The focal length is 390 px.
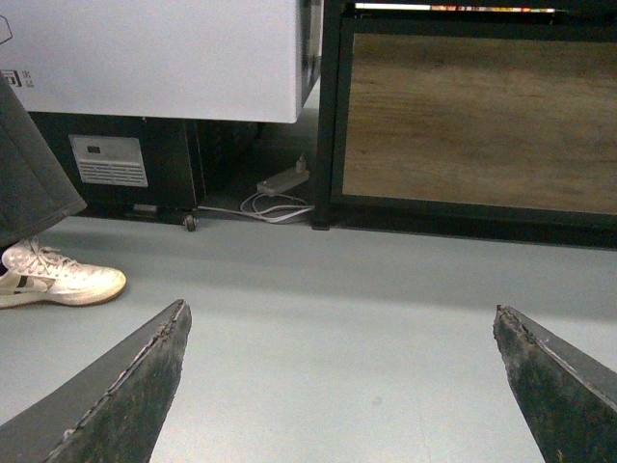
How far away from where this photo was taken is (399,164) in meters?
0.975

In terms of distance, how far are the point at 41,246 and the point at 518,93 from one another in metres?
1.131

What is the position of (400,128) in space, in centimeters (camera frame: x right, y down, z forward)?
(22.4, -25.8, 92.8)

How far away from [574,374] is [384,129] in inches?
36.03

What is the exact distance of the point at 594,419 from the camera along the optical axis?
0.229ft

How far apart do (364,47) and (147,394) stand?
0.910 meters

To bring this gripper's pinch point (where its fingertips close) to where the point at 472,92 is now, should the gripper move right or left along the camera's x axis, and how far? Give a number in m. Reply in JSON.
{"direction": "right", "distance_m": 0.367}

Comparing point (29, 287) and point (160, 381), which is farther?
point (29, 287)

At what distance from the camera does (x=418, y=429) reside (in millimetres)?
613

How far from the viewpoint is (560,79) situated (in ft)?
2.741

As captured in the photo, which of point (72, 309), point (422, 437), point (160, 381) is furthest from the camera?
point (72, 309)

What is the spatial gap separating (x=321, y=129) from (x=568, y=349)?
94.3cm

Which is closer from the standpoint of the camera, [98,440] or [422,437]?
[98,440]

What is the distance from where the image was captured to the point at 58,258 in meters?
0.866

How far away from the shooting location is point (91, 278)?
0.863 meters

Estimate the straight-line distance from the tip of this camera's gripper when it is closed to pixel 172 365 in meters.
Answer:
0.043

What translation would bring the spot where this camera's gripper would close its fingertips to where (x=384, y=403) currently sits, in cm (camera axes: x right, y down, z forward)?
(12.2, 26.7, 55.2)

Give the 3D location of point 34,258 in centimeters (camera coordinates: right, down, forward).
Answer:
(-59.2, 5.1, 82.3)

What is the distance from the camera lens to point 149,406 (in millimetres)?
80

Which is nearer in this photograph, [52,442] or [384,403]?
[52,442]

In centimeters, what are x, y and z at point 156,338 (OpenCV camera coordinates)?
(-3.2, 2.2, 8.2)

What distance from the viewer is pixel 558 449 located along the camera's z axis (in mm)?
78

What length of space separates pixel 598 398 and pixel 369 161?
3.089ft

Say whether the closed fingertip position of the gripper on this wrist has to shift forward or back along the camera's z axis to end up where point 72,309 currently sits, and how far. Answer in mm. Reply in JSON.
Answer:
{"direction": "forward", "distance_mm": 738}

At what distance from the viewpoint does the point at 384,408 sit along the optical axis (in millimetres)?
647

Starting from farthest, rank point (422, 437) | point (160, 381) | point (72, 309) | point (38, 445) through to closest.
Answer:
point (72, 309), point (422, 437), point (160, 381), point (38, 445)
